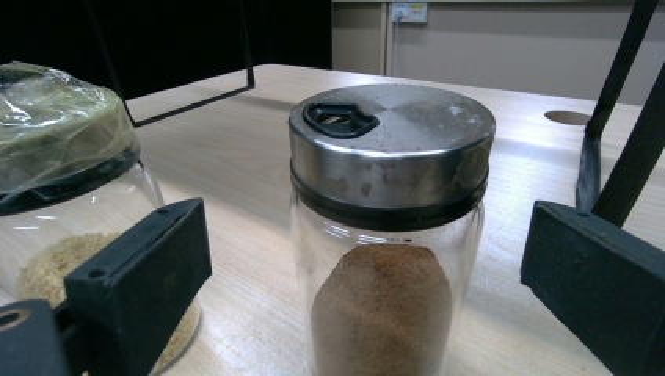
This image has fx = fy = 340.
From the camera, the spot at pixel x=226, y=28 is more distant than the spot at pixel x=145, y=152 by 26.6 inches.
Judging by eye, the spot at pixel x=102, y=165 is 4.1 inches from the camera.
Comparing how far the spot at pixel x=356, y=22 and the spot at pixel x=331, y=193 are from the camera, the farther is the spot at pixel x=356, y=22.
